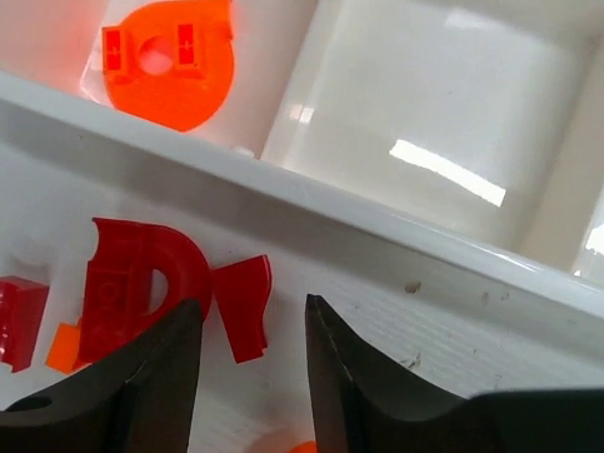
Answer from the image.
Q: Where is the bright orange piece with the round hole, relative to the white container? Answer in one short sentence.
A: It is inside a compartment of the white container.
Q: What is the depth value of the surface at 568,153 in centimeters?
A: The surface at 568,153 sits about 15.9 cm away.
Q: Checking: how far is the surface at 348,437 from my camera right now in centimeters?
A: I'd say 6.9 cm.
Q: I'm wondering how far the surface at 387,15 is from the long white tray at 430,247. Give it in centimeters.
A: Looks like 9.8 cm.
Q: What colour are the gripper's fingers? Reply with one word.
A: Black
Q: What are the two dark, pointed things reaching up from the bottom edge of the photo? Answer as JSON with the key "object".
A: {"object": "gripper fingers"}
